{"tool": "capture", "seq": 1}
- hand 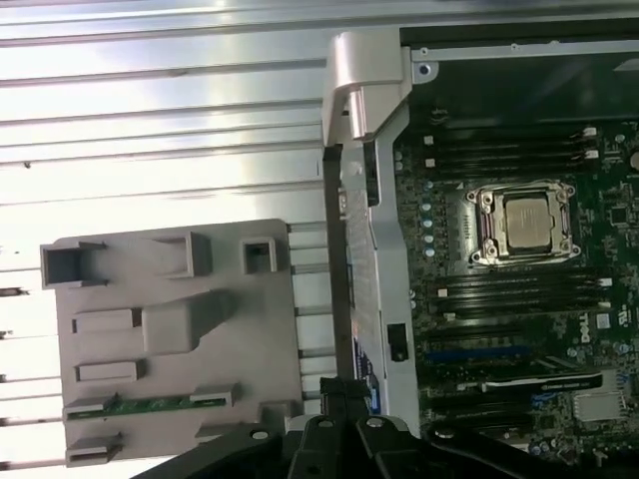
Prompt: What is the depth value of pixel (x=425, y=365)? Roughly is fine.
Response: It's roughly 35 cm from the lens.

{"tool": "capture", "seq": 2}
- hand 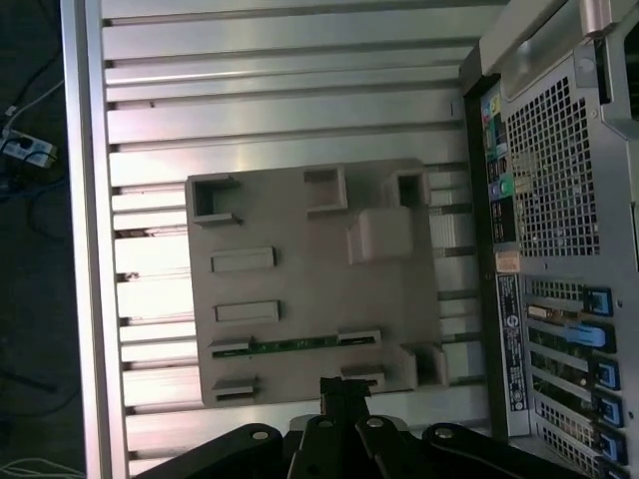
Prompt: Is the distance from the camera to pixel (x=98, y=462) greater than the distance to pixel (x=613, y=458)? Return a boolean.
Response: true

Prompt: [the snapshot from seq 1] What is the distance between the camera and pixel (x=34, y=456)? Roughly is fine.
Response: Its depth is about 36 cm.

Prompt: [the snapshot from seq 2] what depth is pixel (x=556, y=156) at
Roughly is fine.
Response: 25 cm from the camera.

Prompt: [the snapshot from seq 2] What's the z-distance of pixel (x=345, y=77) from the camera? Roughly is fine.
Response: I'd say 37 cm.

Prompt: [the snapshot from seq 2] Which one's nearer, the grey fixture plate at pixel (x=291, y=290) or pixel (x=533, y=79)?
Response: pixel (x=533, y=79)

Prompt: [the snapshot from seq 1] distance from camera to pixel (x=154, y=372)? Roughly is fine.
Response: Looks like 36 cm.

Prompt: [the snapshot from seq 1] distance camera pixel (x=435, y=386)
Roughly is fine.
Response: Around 35 cm.

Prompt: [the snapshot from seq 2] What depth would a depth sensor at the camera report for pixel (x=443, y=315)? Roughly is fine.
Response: The camera is 36 cm from pixel (x=443, y=315).

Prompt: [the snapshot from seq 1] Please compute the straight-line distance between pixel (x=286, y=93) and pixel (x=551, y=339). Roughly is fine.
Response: 34 cm or so.

